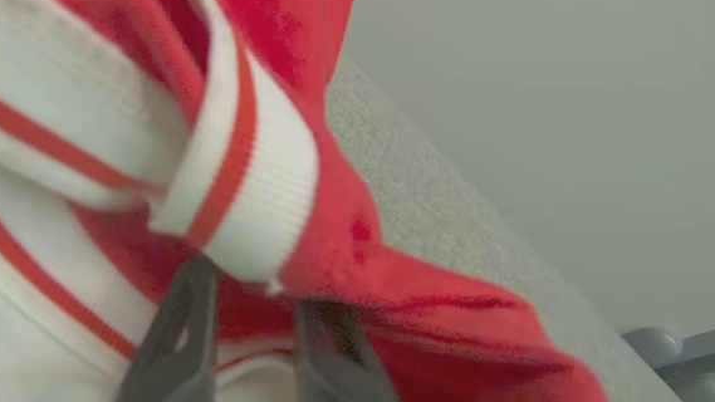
Query: What distance is there between point (601, 277) and point (664, 111)?
A: 33cm B: 16cm C: 7cm
Result: B
Query: For this image, determine the depth of point (601, 277).
A: 231cm B: 112cm C: 54cm
Result: C
Query: How much is the distance from point (646, 331) to point (436, 111)?
A: 27cm B: 93cm C: 50cm D: 175cm
Result: A
Query: What depth does the camera see point (444, 57) at?
A: 27cm B: 15cm C: 8cm D: 49cm
Result: D
